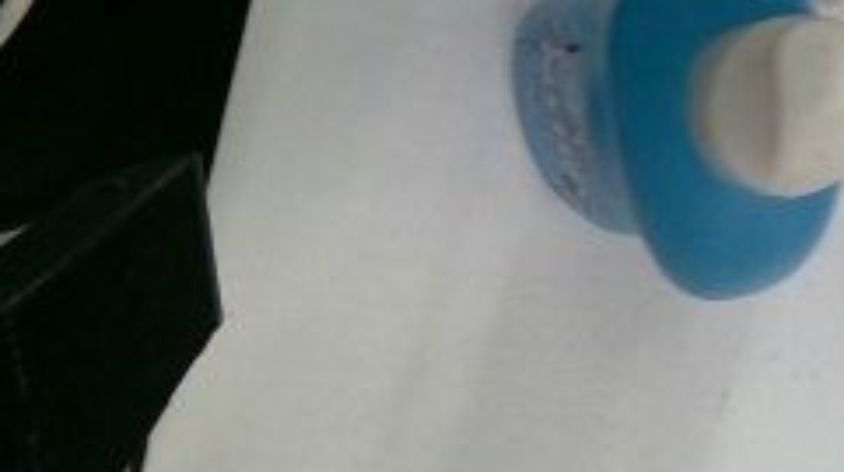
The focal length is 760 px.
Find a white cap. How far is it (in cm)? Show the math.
Location: (782, 85)
Opposite edges: (782, 19), (782, 194)
Size in pixels = 194 − 19 = 175 px
Real size ≈ 3.1 cm
Distance from the camera = focal length × real size / size in pixels = 760 × 3.1 / 175 = 13.5 cm
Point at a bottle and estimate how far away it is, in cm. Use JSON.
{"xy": [695, 89], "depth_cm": 14.6}
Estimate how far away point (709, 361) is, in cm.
33.9
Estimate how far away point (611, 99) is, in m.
0.17
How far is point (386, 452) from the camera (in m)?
0.32
